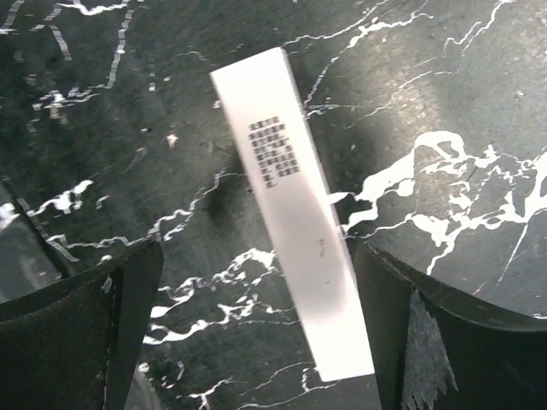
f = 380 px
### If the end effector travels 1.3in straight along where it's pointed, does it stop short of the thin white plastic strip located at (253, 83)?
yes

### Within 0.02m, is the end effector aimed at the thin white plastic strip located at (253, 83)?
no

